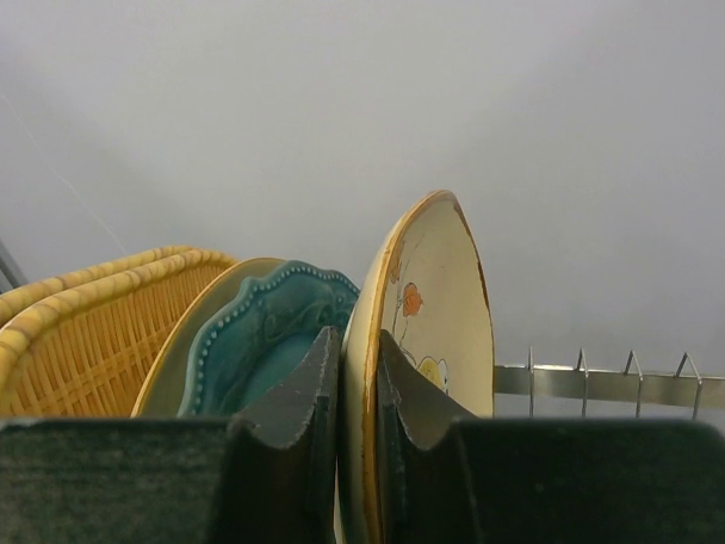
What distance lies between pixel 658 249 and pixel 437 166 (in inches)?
7.92

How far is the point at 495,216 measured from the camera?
1.358 feet

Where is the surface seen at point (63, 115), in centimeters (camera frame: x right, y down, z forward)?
(-30.1, -15.8, 46.6)

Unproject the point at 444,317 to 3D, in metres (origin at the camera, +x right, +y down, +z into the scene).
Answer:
(0.037, 0.021, 0.215)

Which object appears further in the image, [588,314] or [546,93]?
[588,314]

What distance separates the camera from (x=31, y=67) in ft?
1.47

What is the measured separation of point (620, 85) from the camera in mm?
338

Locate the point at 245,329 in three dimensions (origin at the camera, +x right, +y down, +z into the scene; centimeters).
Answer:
(-4.7, 2.3, 18.7)

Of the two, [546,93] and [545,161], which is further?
[545,161]

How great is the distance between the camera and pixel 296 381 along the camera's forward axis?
0.10m

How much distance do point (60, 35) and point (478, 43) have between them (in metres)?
0.37

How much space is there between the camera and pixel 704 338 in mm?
428

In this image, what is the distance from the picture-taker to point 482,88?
0.36 m

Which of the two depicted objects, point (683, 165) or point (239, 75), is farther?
point (239, 75)

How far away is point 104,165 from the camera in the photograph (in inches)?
19.23

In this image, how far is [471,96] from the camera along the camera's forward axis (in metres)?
0.37

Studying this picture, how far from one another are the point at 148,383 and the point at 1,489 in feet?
0.47

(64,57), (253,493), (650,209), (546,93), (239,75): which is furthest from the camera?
(64,57)

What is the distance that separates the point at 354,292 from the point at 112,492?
23.8 cm

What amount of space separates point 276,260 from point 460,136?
21.9 cm

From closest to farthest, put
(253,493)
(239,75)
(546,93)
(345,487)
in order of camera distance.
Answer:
(253,493), (345,487), (546,93), (239,75)

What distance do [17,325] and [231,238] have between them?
1.131 ft

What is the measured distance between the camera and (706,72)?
321 mm
